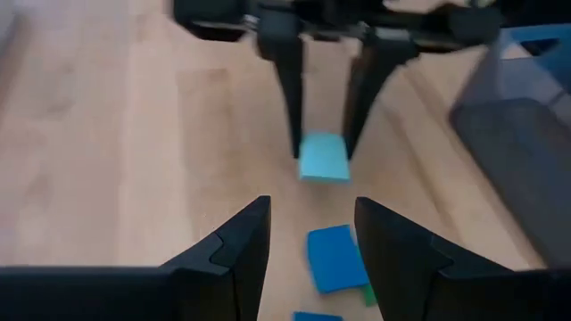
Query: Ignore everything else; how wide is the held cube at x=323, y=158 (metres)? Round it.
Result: 0.03 m.
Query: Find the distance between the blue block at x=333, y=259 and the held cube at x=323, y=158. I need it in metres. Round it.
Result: 0.06 m.
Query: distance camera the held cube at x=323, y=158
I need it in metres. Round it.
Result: 0.18 m.
